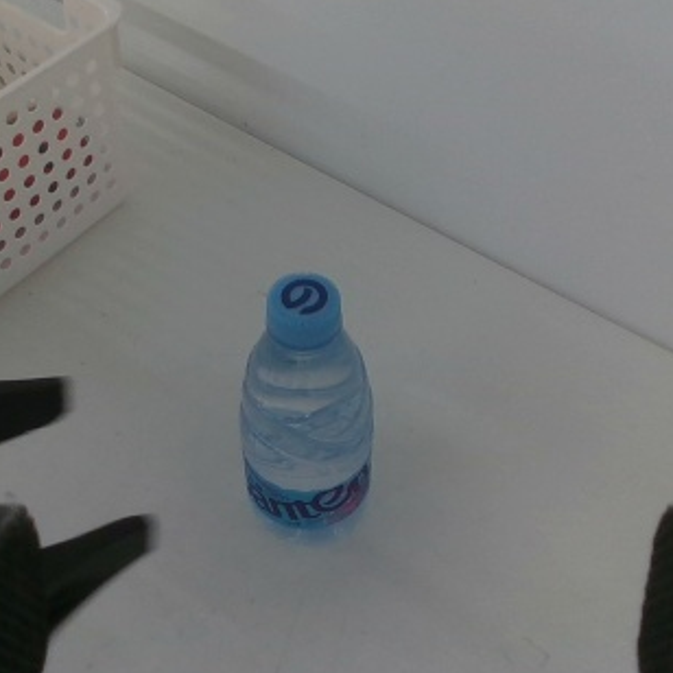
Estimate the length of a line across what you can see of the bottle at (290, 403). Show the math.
Real span ≈ 5.9 cm
Opposite edges: (241, 403), (372, 403)
Span in pixels = 372 − 241 = 131 px
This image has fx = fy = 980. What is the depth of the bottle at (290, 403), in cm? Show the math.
Distance from the camera = focal length × real span / span in pixels = 980 × 5.9 / 131 = 44.1 cm
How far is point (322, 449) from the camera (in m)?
0.436
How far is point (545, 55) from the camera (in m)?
0.517
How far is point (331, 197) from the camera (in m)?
0.682
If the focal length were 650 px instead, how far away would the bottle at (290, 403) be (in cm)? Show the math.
Distance from the camera = focal length × real span / span in pixels = 650 × 5.9 / 131 = 29.3 cm
